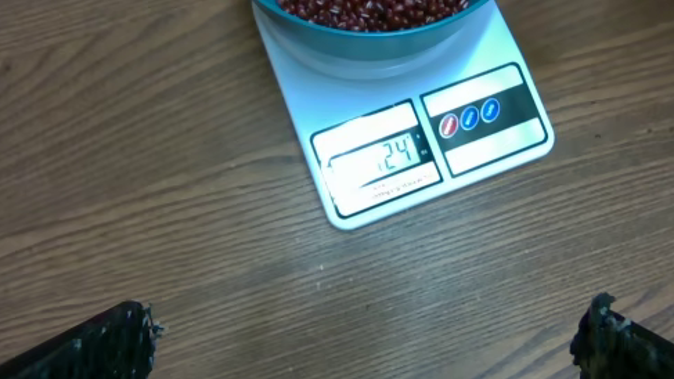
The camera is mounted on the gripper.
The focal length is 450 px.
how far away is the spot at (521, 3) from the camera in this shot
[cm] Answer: 30.7 cm
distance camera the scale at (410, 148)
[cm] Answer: 27.4 cm
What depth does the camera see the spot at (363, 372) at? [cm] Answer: 27.0 cm
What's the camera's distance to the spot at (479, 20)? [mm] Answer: 281 mm
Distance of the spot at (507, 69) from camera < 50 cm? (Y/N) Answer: Y
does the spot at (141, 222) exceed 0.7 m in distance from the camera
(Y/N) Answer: N
